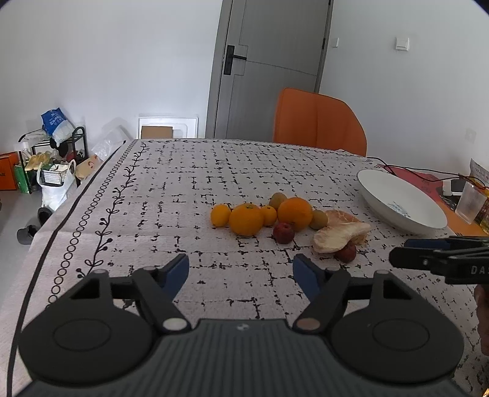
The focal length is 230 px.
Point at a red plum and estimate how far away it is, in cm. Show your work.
Location: (284, 232)
Edge pixels: (272, 231), (294, 235)
Size in pixels = sqrt((294 - 272)^2 + (235 - 231)^2) = 22 px
True size ≈ 2.5 cm
Distance from the camera = focal length * true size / size in pixels = 230 * 2.5 / 22 = 26.1 cm
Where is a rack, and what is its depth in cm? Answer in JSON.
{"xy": [85, 144], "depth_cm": 147.0}
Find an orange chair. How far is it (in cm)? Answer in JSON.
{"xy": [318, 122], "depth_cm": 86.6}
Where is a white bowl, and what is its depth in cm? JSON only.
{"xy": [400, 203], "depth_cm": 38.4}
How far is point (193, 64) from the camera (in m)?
1.395
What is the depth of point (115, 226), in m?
0.230
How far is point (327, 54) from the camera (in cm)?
147.2
